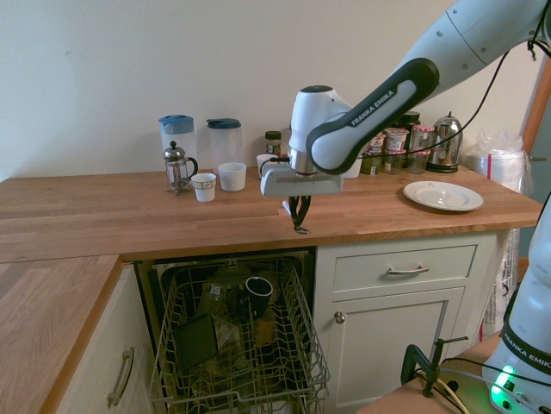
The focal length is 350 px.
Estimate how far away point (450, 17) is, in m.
0.526
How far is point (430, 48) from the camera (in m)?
0.524
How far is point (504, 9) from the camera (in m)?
0.469
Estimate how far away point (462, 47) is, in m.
0.508
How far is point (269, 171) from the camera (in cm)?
77.5
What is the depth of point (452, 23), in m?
0.509
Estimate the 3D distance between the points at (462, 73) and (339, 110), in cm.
22.4
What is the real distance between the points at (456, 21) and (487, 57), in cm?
6.9
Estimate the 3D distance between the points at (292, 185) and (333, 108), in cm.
20.2
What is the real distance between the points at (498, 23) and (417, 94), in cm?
13.2
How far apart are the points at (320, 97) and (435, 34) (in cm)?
22.3
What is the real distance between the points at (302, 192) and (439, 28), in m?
0.424
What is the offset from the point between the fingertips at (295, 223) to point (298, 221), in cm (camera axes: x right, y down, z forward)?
0.6, -0.7, -1.7
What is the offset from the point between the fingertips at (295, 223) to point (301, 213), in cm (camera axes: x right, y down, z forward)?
1.3, -2.7, -3.1
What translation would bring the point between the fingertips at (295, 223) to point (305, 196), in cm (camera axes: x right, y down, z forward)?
2.0, -7.0, -5.9
